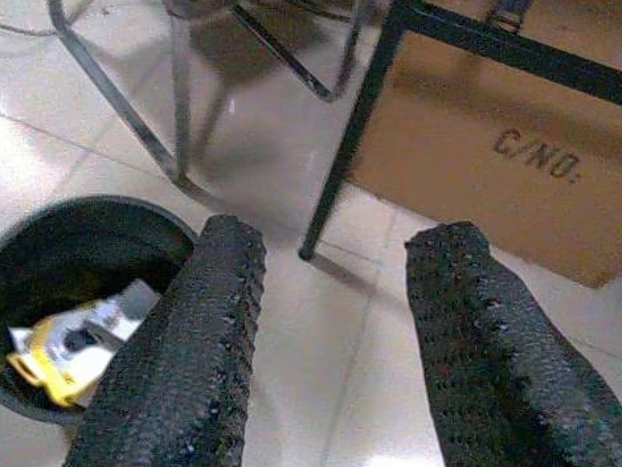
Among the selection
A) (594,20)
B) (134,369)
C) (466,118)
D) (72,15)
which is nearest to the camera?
(134,369)

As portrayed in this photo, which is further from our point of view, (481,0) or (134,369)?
(481,0)

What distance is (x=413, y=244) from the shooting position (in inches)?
4.11

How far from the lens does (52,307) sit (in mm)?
664

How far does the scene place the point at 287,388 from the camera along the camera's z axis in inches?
29.99

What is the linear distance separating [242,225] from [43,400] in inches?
23.06

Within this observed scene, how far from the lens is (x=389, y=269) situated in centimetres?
87.8

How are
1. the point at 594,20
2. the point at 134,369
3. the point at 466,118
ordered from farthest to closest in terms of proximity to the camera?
the point at 466,118
the point at 594,20
the point at 134,369

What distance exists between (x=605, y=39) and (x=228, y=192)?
57.4 cm

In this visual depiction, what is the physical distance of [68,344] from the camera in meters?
0.626

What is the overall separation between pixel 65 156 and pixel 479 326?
0.916 m

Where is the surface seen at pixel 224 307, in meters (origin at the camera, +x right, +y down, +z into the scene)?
(-0.011, 0.010, 0.070)

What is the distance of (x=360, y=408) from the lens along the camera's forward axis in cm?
76.7

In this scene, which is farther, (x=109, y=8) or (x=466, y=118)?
(x=109, y=8)

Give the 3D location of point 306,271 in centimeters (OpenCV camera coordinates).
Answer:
(-0.9, 6.0, 85.1)

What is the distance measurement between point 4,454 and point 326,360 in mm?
421

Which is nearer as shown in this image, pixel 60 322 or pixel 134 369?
pixel 134 369

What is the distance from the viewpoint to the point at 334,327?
0.817 meters

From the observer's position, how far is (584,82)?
0.486m

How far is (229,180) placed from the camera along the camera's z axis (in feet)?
2.965

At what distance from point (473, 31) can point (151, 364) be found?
49.6 centimetres

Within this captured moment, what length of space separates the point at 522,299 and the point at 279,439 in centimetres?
70.7

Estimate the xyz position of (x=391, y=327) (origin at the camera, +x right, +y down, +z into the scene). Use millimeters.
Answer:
(120, 142, 832)
